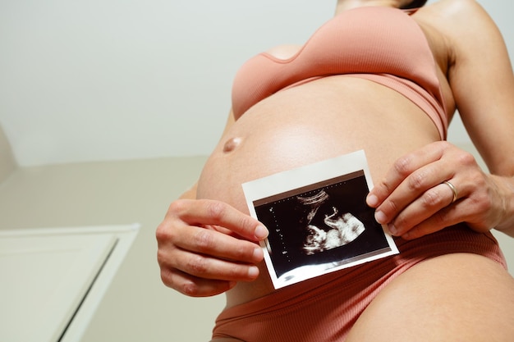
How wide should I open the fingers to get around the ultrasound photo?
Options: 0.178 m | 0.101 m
0.101 m
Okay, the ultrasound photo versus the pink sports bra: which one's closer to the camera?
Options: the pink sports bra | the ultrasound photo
the ultrasound photo
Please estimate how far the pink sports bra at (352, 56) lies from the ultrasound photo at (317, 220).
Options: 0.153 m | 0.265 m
0.265 m
